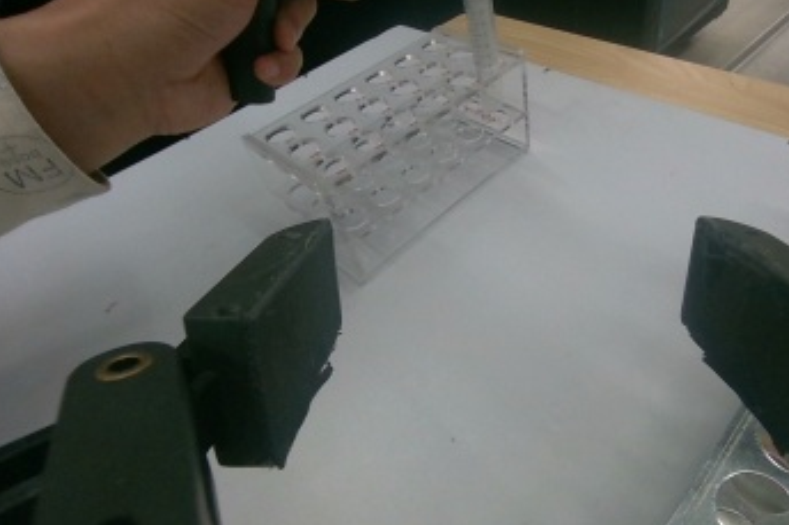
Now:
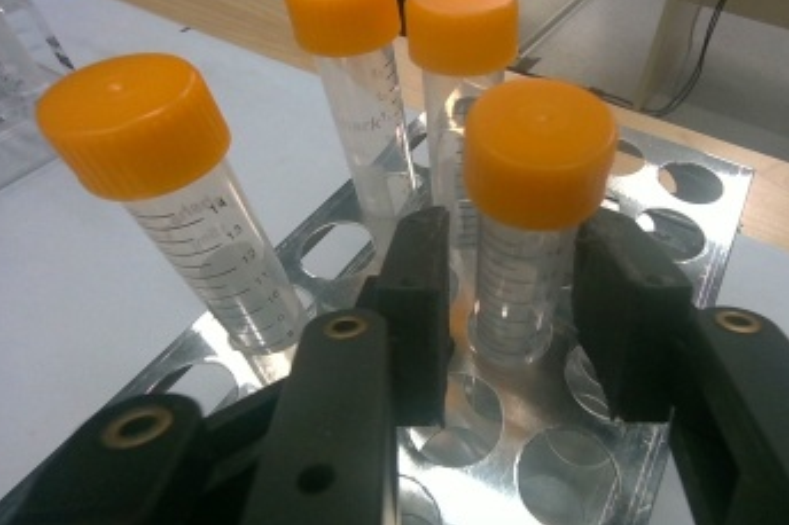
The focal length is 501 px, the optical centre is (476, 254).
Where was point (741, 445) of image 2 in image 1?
on the gripper
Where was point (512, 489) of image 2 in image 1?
out of view
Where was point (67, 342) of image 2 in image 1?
[564, 297]
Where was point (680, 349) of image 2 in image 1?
on the gripper
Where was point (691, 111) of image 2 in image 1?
out of view
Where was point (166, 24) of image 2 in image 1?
[529, 65]
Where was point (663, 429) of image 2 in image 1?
on the gripper
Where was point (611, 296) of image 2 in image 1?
on the gripper
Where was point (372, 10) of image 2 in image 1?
out of view
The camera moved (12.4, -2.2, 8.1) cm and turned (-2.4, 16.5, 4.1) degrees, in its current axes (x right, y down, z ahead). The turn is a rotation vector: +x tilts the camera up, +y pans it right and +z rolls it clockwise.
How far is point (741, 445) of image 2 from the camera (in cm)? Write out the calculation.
In image 1: it moves with the camera, so can't triangulate
Depth by eye ~ 5.6 cm
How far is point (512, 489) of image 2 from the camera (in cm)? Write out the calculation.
In image 1: out of view, so can't triangulate
Depth by eye ~ 8.8 cm
